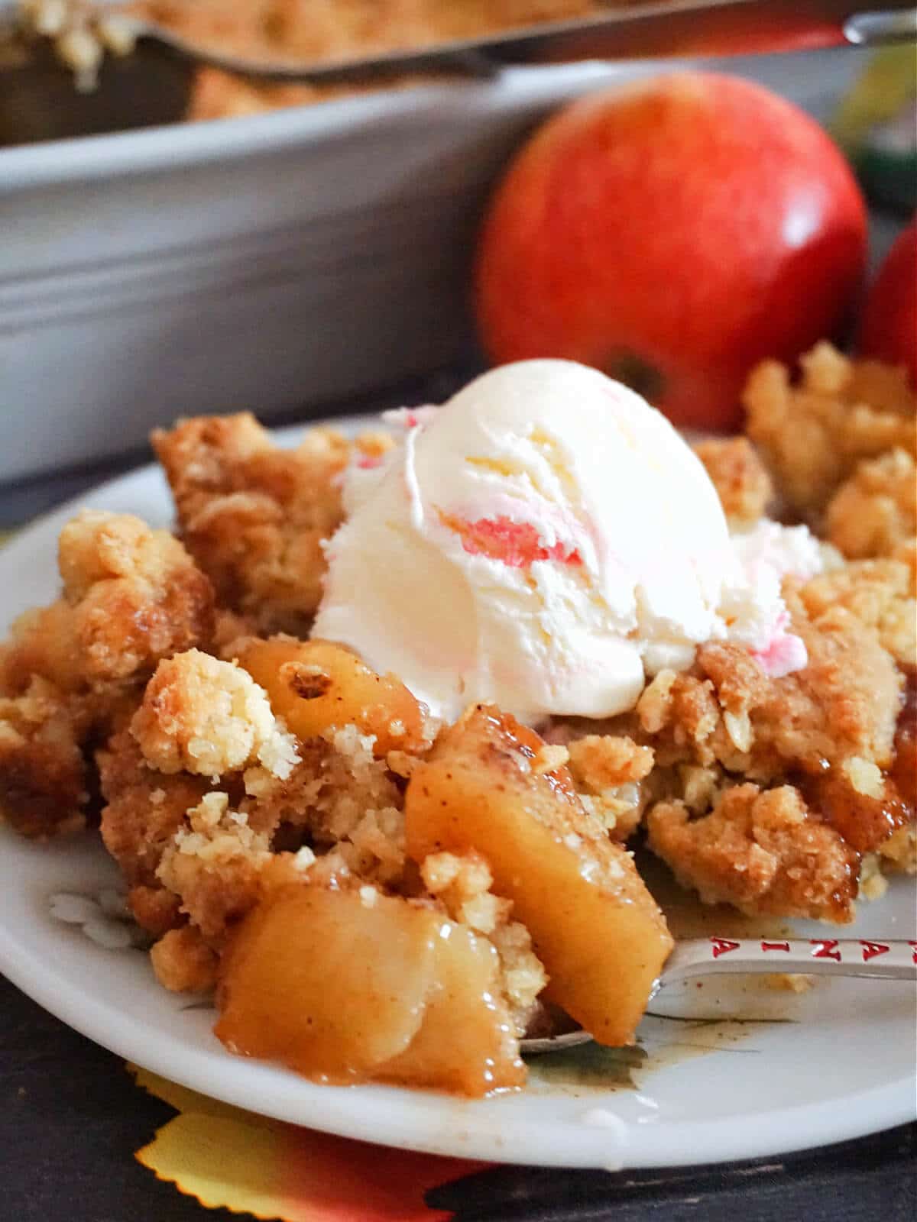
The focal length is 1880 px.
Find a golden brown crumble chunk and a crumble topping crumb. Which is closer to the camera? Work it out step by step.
Golden brown crumble chunk: at (257, 511), depth ≈ 28.0 cm
Crumble topping crumb: at (209, 720), depth ≈ 23.5 cm
Depths: 23.5 < 28.0
Closer to the camera: crumble topping crumb
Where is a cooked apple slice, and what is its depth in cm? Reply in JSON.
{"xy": [544, 867], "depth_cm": 22.2}
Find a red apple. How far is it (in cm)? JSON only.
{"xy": [670, 241], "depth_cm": 34.9}
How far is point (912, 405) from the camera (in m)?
0.330
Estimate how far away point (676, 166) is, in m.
0.351
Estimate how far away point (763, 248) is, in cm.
34.7
